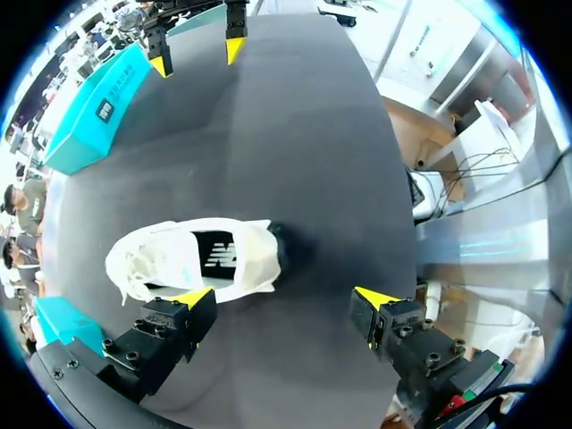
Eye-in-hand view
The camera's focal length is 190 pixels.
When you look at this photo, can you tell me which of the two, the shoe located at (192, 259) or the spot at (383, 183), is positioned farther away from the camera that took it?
The spot at (383, 183), by depth.

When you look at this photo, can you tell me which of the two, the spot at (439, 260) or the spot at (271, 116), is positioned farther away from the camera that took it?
The spot at (439, 260), by depth.

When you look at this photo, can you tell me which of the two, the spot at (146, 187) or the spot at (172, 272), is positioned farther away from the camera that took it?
The spot at (146, 187), by depth.

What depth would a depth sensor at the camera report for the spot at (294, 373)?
It's 0.219 m away.

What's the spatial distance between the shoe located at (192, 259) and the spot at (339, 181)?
Looks like 0.222 m.

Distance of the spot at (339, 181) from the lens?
Roughly 0.271 m.

